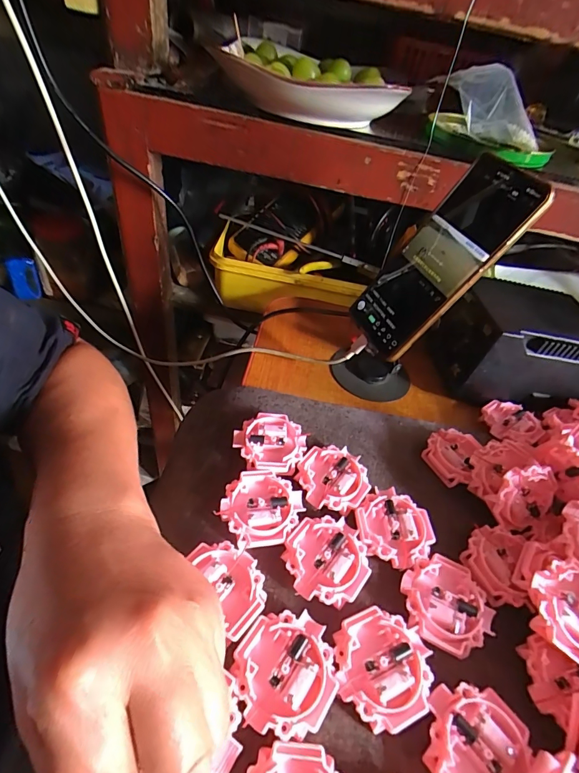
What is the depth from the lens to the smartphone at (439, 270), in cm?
32.5
